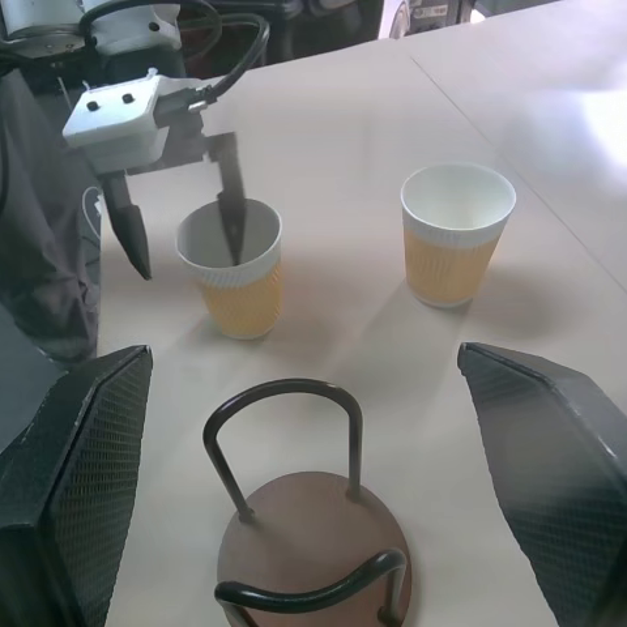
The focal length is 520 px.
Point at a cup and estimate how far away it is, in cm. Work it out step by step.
Location: (456, 203)
Opposite edges: (458, 163), (458, 305)
Apparent size = 305 − 163 = 142 px
Physical size ≈ 10.1 cm
Depth = focal length × physical size / apparent size = 520 × 10.1 / 142 = 37.0 cm
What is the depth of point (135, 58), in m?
0.286
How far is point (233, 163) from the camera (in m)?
0.326
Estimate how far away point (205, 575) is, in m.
0.285
